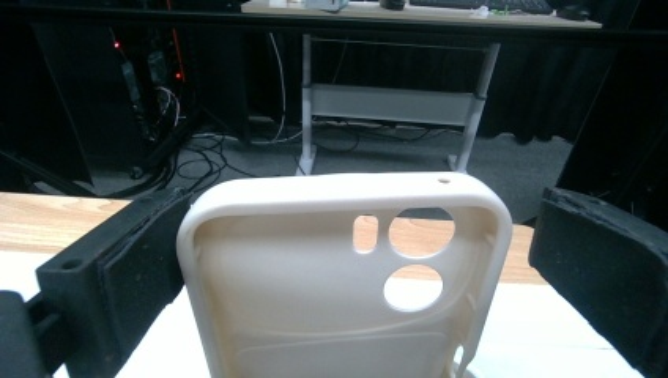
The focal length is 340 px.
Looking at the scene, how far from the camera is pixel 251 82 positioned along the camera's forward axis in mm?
1625

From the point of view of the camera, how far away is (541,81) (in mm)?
1824

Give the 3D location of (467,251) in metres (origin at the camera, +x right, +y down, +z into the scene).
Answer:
(0.034, 0.015, 0.086)

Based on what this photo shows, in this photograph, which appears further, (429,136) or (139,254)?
(429,136)

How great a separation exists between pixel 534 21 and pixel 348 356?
1.134 m

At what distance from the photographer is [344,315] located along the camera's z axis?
3.59 inches

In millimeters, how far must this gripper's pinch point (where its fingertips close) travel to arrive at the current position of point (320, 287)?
33

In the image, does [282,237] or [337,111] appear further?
[337,111]

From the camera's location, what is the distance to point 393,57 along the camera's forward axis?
1.598 metres

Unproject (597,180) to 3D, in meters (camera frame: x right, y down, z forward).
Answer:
(0.839, -0.031, 1.072)

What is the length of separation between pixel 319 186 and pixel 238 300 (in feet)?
0.123

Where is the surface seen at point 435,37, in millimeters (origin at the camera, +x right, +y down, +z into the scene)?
(259, -384, 854)

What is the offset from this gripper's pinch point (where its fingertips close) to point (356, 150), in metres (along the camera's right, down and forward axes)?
(0.120, -0.219, 1.706)

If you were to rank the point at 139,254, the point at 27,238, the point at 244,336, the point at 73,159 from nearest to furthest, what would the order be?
the point at 139,254
the point at 244,336
the point at 27,238
the point at 73,159

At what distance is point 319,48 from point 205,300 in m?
1.640

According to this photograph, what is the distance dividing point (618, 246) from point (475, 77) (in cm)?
172.5

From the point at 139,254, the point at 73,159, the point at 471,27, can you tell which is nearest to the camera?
the point at 139,254

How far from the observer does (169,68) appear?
173.9 cm

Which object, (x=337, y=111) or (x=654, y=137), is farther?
(x=337, y=111)

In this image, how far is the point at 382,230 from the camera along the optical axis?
0.080 meters

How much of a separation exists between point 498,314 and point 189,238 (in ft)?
0.824

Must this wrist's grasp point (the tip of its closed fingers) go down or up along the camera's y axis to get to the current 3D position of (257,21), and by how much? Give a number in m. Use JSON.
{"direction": "up", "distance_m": 0.433}

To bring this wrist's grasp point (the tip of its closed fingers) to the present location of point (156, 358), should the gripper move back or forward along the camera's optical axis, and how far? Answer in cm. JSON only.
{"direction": "forward", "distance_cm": 10.8}

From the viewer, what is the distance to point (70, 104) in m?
1.157

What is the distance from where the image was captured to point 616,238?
0.230ft

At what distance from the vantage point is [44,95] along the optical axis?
1.112m

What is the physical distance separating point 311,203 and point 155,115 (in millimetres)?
1842
